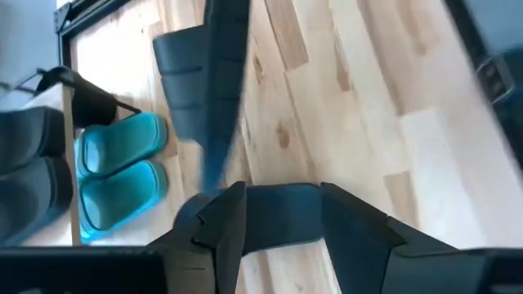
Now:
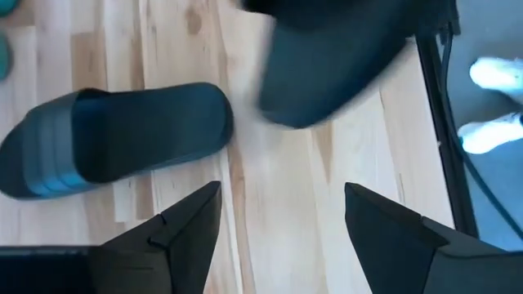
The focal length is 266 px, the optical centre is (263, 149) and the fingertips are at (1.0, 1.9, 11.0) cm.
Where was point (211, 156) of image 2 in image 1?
[312, 243]
